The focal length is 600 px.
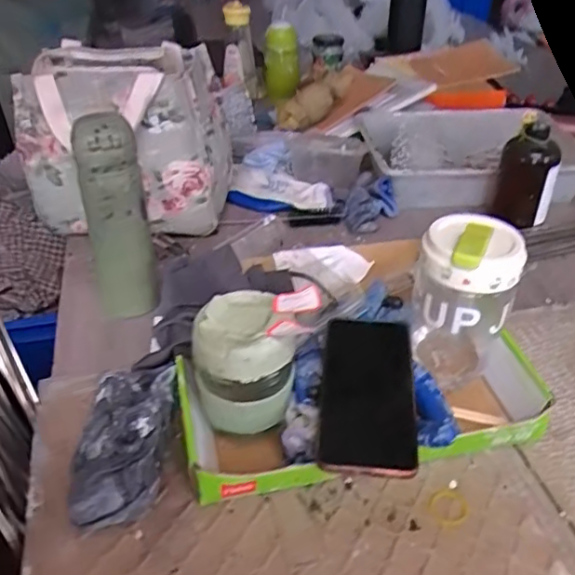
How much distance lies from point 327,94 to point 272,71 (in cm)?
22.6

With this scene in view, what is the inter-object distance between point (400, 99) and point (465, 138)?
132mm

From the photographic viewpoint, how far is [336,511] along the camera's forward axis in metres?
0.469

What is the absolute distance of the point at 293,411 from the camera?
51.1cm

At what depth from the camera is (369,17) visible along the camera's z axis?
1.433 m

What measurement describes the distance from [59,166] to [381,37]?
0.970 metres

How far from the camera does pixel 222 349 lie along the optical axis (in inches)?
17.37

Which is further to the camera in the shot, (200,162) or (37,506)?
(200,162)

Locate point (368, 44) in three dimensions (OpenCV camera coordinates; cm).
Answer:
(19.7, -58.7, 146.0)

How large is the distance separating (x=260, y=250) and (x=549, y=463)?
14.10 inches

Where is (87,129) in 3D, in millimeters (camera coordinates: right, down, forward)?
(-188, -148, 569)

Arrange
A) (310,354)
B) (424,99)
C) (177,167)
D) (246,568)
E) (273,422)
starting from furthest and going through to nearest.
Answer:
(424,99) > (177,167) > (310,354) > (273,422) > (246,568)

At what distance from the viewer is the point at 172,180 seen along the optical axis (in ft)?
2.416

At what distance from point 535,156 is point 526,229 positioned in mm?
96

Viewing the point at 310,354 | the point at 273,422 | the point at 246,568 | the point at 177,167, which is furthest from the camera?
the point at 177,167

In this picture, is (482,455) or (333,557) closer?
(333,557)

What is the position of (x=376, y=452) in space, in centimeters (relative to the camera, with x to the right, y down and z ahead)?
(6.7, 12.4, 45.4)

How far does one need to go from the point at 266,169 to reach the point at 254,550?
1.957 feet

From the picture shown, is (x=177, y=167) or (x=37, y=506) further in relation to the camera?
(x=177, y=167)

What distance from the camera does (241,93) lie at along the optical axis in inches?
38.86

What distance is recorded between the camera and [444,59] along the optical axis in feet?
3.863

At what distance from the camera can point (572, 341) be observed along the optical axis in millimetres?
618

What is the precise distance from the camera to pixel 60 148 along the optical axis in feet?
2.432
